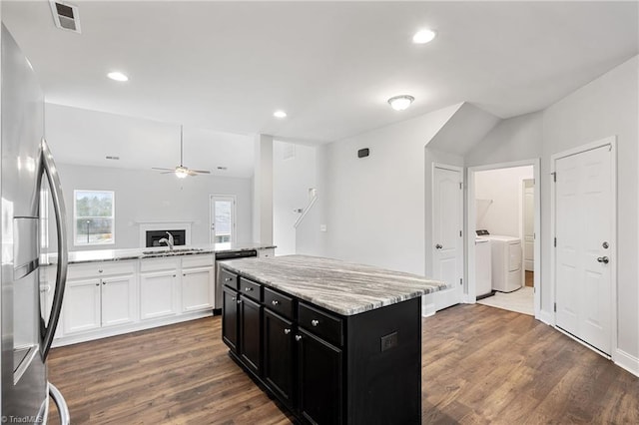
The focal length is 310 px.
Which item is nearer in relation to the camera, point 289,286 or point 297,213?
point 289,286

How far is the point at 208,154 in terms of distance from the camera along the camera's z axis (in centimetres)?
814

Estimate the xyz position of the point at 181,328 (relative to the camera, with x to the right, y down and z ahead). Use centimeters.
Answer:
(-165, 139, 369)

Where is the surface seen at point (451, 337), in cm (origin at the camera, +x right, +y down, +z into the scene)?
(145, 137, 338)

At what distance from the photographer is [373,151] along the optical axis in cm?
485

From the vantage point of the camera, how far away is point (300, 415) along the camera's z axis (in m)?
1.92

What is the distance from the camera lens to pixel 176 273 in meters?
3.83

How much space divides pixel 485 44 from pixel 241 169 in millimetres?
7859

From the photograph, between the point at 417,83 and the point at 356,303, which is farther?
the point at 417,83

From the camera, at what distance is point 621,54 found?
255 cm

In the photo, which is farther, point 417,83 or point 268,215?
point 268,215

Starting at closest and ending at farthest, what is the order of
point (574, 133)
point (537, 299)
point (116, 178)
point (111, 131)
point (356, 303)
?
1. point (356, 303)
2. point (574, 133)
3. point (537, 299)
4. point (111, 131)
5. point (116, 178)

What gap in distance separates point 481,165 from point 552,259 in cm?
158

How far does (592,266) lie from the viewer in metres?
3.11

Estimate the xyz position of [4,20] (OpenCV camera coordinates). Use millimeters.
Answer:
(-2108, -1286, 2066)

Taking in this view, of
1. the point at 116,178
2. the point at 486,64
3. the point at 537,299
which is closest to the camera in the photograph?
the point at 486,64

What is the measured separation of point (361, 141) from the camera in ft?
16.7

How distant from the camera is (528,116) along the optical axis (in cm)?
405

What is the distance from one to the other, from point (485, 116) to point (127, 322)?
5.10m

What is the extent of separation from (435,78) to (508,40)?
726mm

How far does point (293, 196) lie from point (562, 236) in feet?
19.7

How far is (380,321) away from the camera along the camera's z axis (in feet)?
5.68

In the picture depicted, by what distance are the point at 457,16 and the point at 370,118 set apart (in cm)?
223
